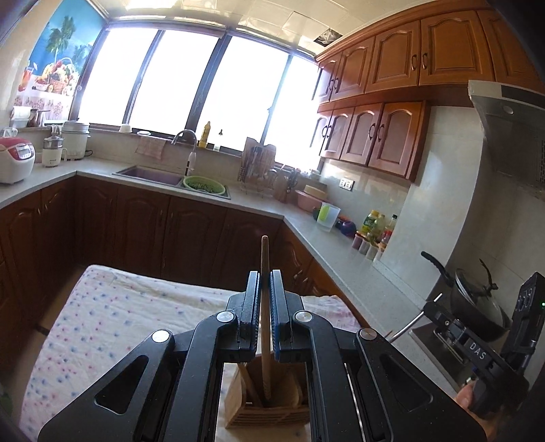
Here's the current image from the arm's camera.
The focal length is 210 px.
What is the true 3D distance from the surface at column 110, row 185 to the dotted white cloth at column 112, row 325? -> roughly 3.4 ft
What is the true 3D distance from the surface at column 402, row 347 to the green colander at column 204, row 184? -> roughly 4.6 ft
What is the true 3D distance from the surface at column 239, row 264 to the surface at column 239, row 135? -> roughly 3.7 ft
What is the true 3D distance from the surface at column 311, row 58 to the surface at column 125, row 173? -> roughly 6.5 ft
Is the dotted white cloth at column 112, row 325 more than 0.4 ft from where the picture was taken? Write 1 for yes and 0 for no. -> 1
